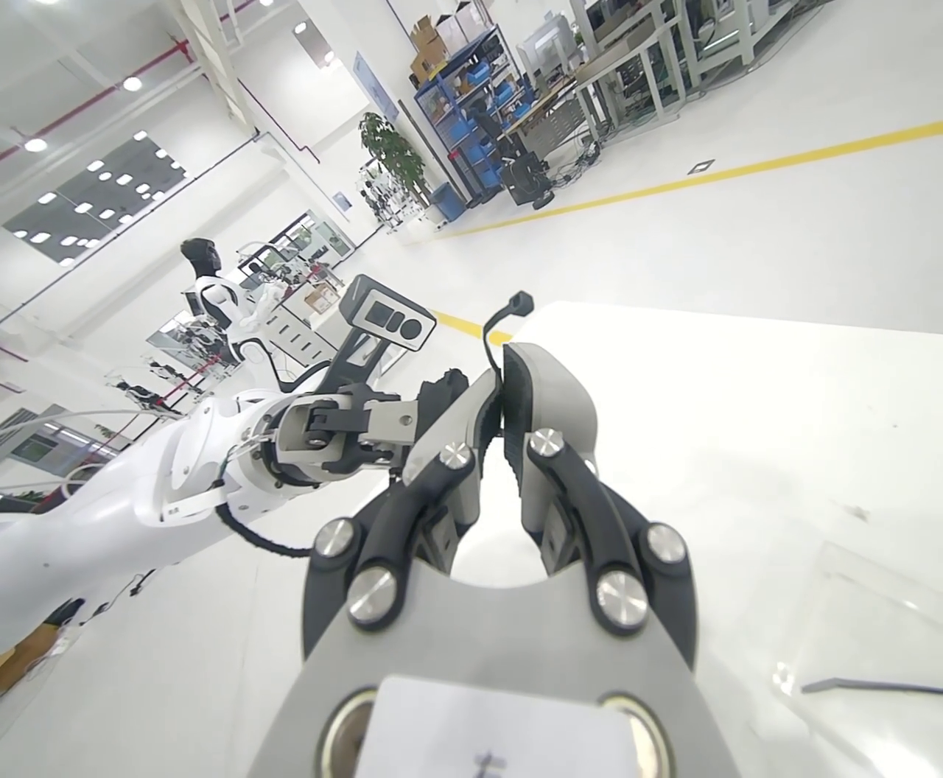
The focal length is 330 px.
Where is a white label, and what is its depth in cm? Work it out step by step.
Pixel: (427, 728)
Opposite edges: (369, 727), (630, 727)
Size in pixels = 630 - 369 = 261 px
Actual size: about 3.5 cm
Distance = focal length * actual size / size in pixels = 330 * 3.5 / 261 = 4.4 cm
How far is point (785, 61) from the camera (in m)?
2.408
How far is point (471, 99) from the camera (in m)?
3.919
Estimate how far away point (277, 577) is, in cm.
180.6
